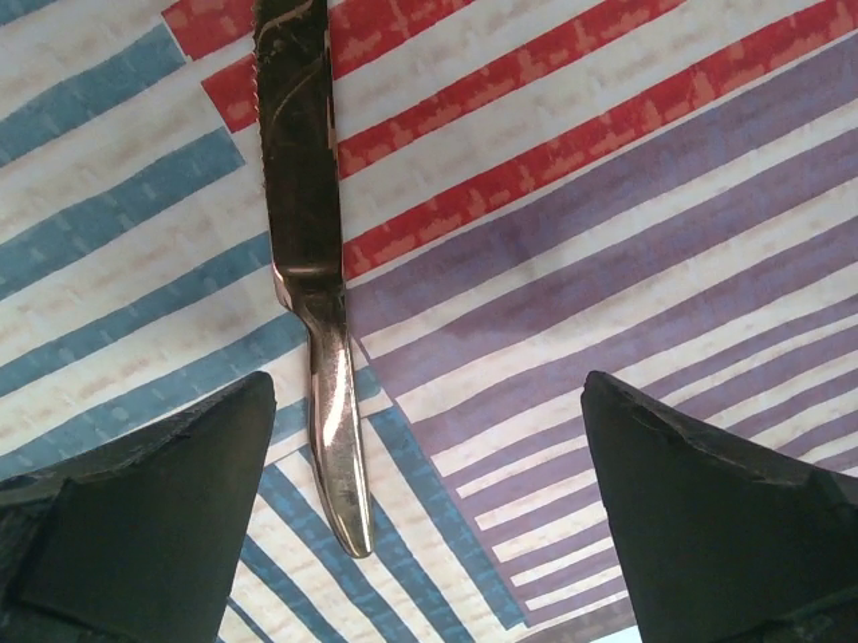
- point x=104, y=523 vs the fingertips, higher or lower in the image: lower
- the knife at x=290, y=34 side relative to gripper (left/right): left
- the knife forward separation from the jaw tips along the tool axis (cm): 4.9
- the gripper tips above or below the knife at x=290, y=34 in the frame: below
